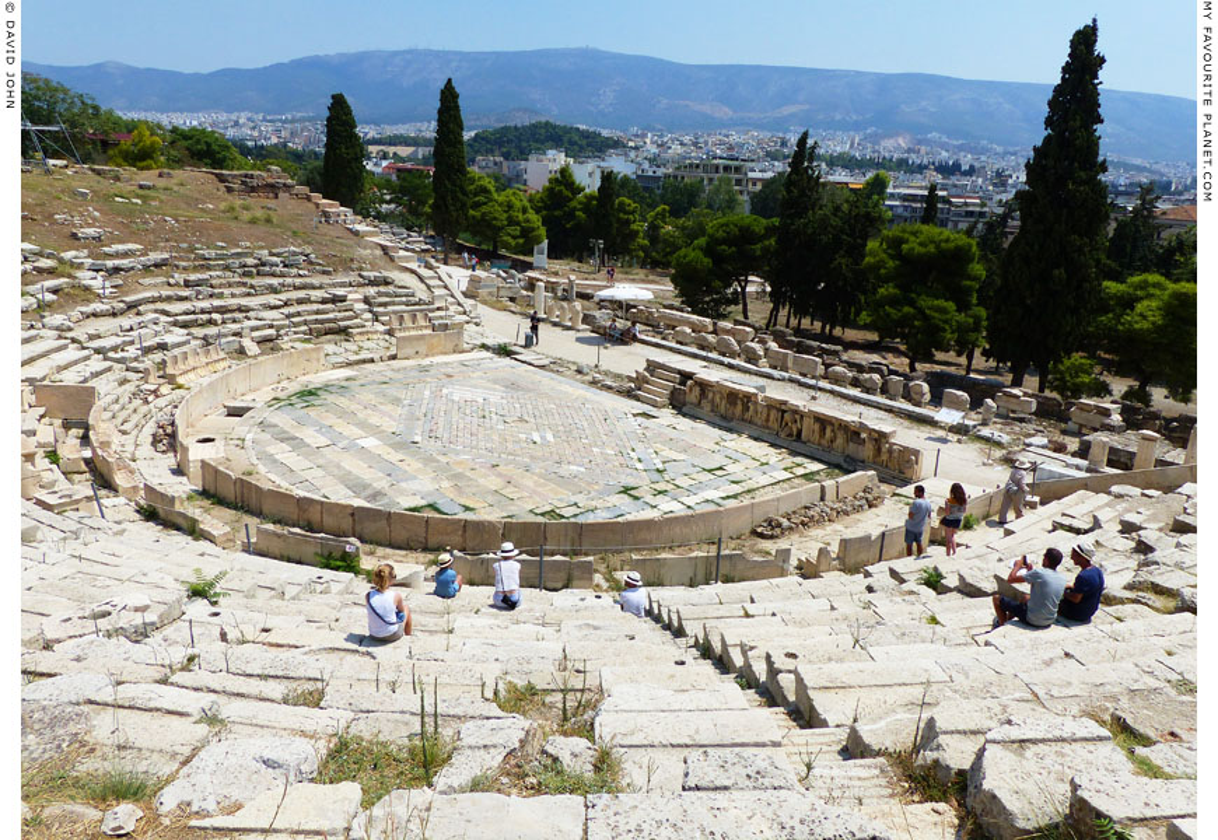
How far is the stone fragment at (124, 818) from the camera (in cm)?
405.1
